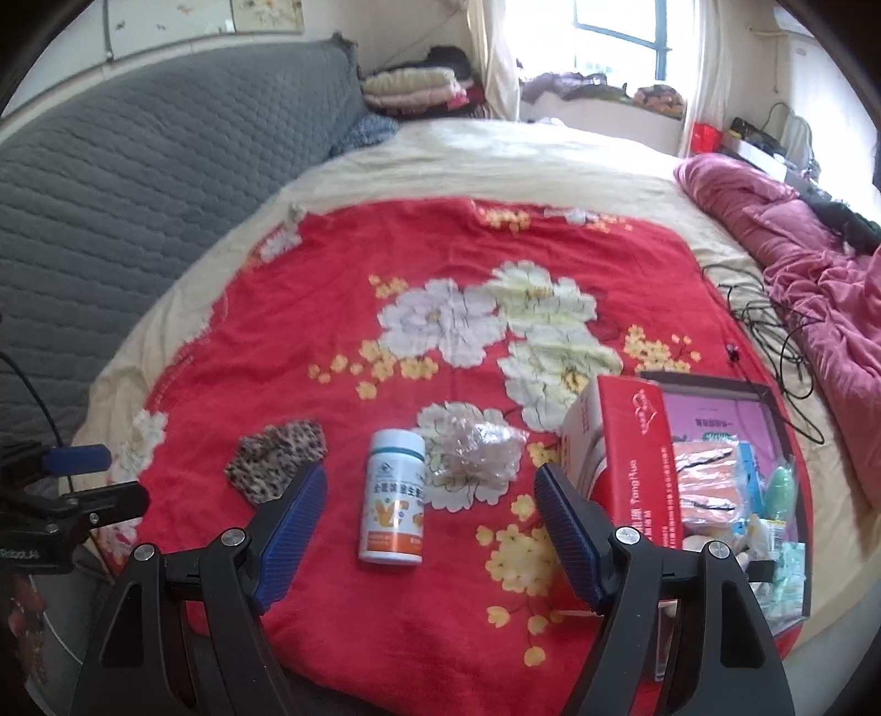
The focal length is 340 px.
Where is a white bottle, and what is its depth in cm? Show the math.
Position in the image: (394, 499)
Endpoints: (364, 495), (424, 498)
Size in pixels = sqrt((424 - 364)^2 + (498 - 495)^2) = 60 px
True size ≈ 4.7 cm
Distance = focal length * true size / size in pixels = 340 * 4.7 / 60 = 26.6 cm
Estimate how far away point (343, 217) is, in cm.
59.9
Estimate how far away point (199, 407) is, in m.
0.353
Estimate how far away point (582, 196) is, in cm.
67.6
